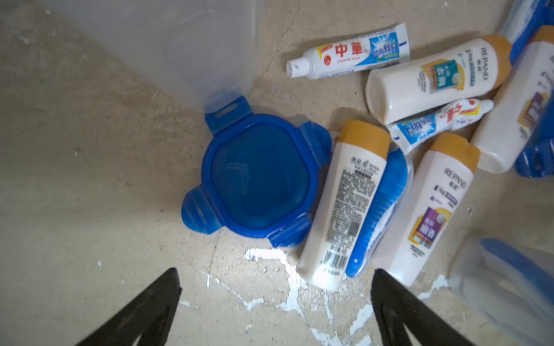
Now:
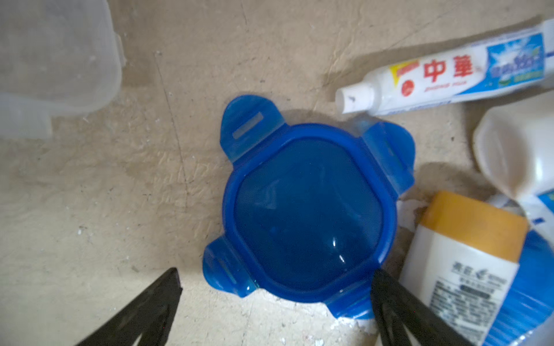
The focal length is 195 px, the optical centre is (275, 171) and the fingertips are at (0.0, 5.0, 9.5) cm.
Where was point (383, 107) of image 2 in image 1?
[314, 72]
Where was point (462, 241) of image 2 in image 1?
[356, 145]
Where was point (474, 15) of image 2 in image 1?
[365, 18]
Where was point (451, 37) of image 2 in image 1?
[352, 31]
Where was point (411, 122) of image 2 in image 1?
[332, 83]
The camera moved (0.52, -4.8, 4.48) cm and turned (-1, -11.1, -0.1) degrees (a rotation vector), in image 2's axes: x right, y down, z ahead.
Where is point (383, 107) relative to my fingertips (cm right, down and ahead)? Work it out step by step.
Same point in image 1: (314, 72)
Lens distortion: small, but non-square pixels can throw off triangulation
Depth by eye ≈ 8.5 cm
Right of the camera ≈ 4.7 cm
Down from the camera ≈ -2.6 cm
Offset = (right, down, depth) − fingertips = (4.7, -2.6, 8.5) − (0.0, 5.0, 9.5) = (4.7, -7.6, -1.0) cm
If I closed now, would that point be between the fingertips? no
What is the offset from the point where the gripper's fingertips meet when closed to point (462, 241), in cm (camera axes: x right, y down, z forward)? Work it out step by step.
Same point in image 1: (356, 145)
Lens distortion: small
With the camera's turn undone = (356, 145) rotated by (1, 11.1, 0.1) degrees = (405, 139)
Parallax in y = 139 − 241 = -102 px
Pixels from centre = 139 − 171 = -32 px
Depth = (focal length × move down − pixels from centre × move ahead) / parallax = (195 × (-4.8) − (-32) × 4.48) / (-102) = (-936 − (-143.36)) / (-102) = -792.64 / (-102) = 7.8 cm
Right of the camera ≈ 7.5 cm
Down from the camera ≈ 2.6 cm
Offset = (right, down, depth) − fingertips = (7.5, 2.6, 7.8) − (0.0, 5.0, 9.5) = (7.5, -2.4, -1.7) cm
If I closed now, would that point be between the fingertips? no
